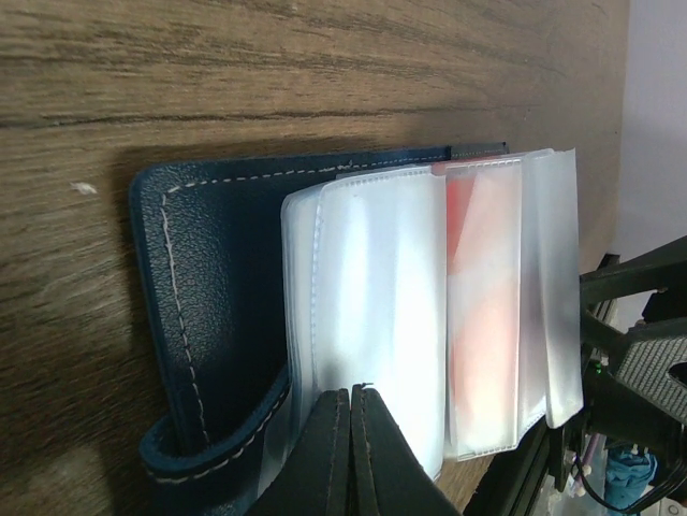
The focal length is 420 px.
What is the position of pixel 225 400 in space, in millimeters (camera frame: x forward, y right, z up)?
(79, -23, -26)

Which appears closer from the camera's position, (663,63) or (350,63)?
(350,63)

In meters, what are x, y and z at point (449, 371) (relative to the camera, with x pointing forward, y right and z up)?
(0.135, 0.032, -0.035)

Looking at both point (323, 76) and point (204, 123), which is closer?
point (204, 123)

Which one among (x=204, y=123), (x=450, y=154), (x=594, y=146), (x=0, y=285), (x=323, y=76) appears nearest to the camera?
(x=0, y=285)

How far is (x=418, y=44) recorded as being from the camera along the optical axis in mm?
127

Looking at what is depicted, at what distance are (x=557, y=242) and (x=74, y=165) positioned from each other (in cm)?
13.5

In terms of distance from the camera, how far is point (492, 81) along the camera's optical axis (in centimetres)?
17.5

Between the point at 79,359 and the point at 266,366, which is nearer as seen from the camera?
the point at 79,359

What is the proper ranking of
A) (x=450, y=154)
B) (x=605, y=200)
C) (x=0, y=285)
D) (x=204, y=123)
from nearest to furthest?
(x=0, y=285) → (x=204, y=123) → (x=450, y=154) → (x=605, y=200)

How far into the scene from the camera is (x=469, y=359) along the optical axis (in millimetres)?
137

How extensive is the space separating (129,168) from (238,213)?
0.065 ft

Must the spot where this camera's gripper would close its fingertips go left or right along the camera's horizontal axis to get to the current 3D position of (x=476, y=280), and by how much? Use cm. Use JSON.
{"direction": "right", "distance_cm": 4.0}

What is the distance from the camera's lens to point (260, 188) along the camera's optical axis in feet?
0.27

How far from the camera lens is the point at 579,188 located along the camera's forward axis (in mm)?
343

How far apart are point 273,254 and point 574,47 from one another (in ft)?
1.00

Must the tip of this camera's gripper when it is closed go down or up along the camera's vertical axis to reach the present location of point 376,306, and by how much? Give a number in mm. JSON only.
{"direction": "up", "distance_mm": 24}

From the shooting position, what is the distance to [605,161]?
0.45 m

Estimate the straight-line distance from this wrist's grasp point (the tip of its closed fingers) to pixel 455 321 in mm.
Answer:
53

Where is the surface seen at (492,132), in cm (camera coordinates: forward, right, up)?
(18.1, 6.2, 5.6)

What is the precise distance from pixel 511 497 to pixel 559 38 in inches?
11.04

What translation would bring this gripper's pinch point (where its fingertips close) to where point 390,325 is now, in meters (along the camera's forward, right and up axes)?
(0.011, 0.010, 0.019)

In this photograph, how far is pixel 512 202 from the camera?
0.13 m

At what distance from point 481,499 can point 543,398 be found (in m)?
0.12

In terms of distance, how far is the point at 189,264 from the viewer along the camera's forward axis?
70mm

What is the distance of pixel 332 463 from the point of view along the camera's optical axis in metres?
0.06

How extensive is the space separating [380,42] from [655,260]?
13.0cm
